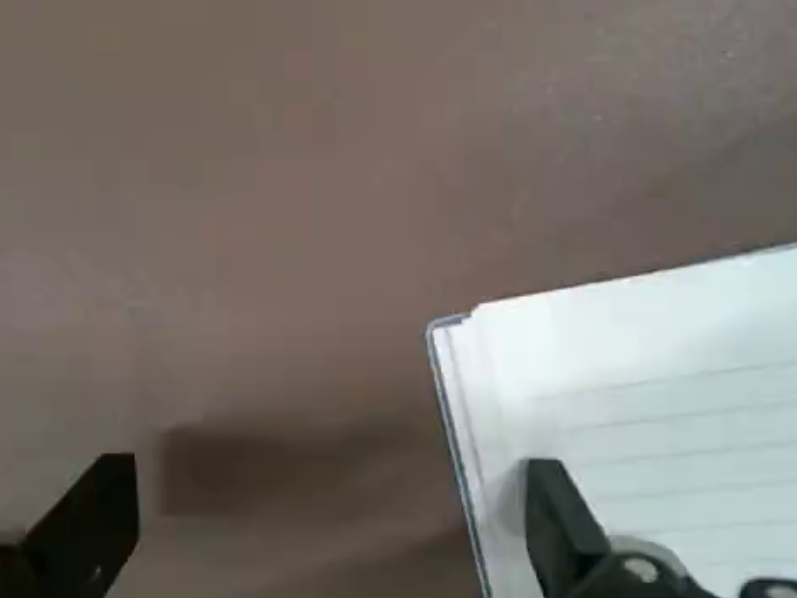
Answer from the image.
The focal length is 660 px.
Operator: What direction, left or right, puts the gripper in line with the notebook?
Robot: Right, no doubt.
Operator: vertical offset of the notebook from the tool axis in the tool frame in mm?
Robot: 21mm up relative to the gripper axis.
